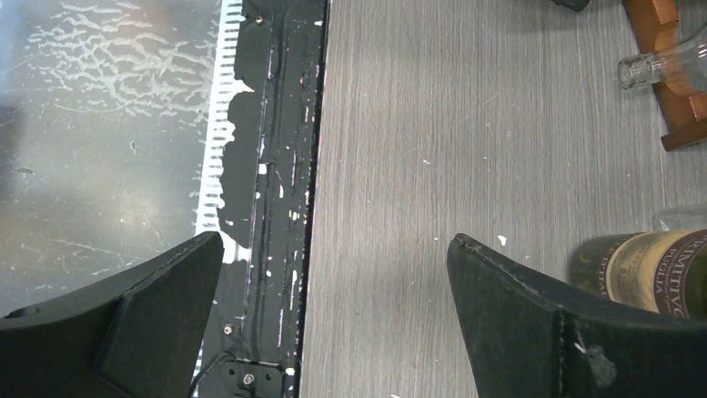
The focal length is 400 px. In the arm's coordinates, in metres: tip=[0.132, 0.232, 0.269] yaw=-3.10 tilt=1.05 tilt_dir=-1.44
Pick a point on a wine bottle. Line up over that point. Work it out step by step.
Wine bottle: pixel (658, 271)
Spot straight below the gripper: (372, 254)
Error right in the image: about 0.175 m
Error up in the image: about -0.014 m
Image right, in the arm's axes = (cos(yaw), sin(yaw)) = (cos(-3.10), sin(-3.10)) = (-0.999, -0.042)
Image up, in the arm's axes = (-sin(yaw), cos(yaw)) = (0.042, -0.999)
Move = error right * image right + error up * image up = 0.175 * (-0.999, -0.042) + (-0.014) * (0.042, -0.999) = (-0.175, 0.007) m
Goal = tip + move = (0.132, 0.232) + (-0.175, 0.007) = (-0.043, 0.239) m
Length of the move = sqrt((-0.175)^2 + 0.007^2) = 0.175 m
Lined up already (within 0.02 m)? 0.175 >= 0.02, so no
